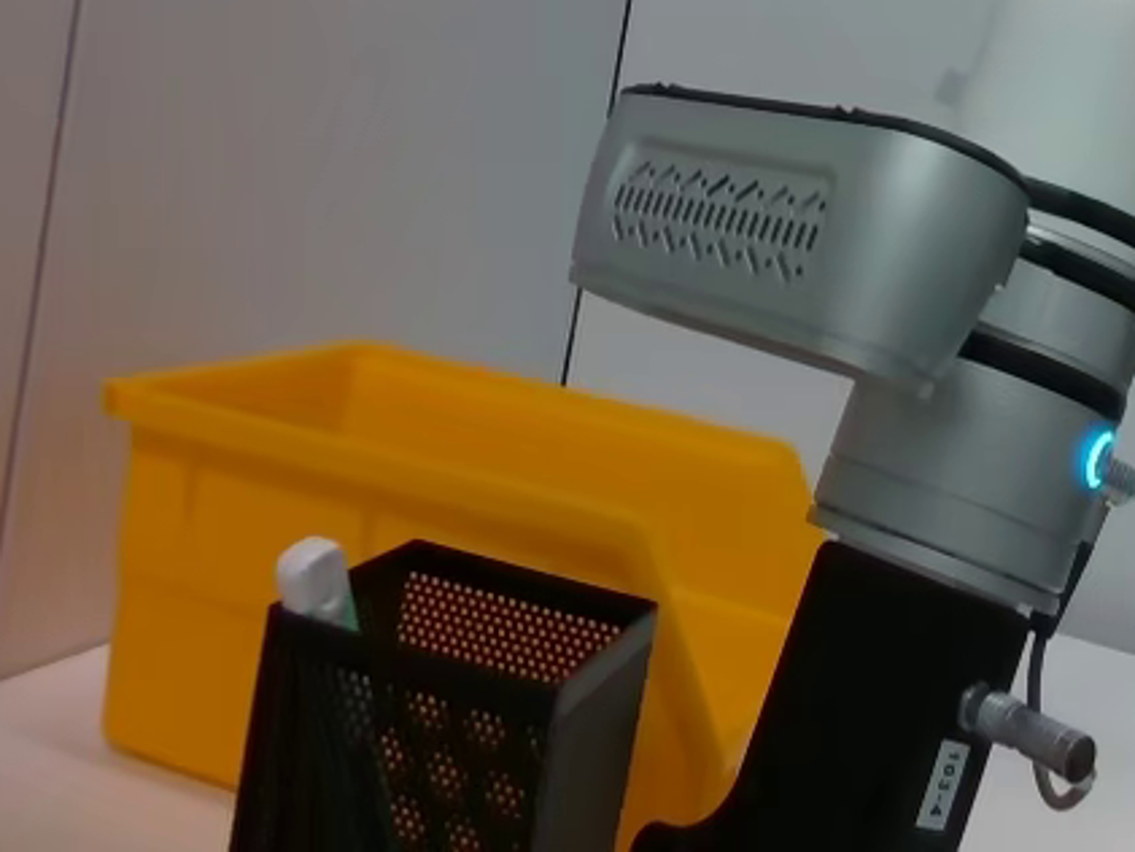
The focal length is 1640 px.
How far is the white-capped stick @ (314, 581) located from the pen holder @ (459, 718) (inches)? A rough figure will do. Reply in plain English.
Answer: The distance separating the white-capped stick and the pen holder is roughly 2 inches.
